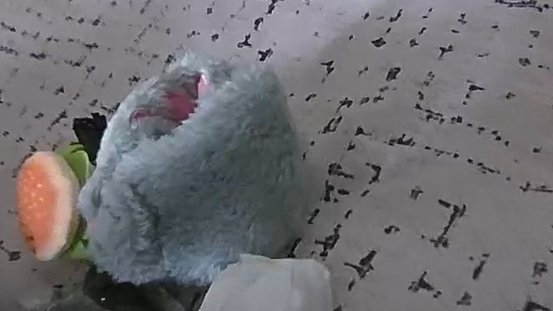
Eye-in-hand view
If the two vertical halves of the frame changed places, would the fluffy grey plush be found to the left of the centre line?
no
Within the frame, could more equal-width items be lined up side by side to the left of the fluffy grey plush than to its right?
no
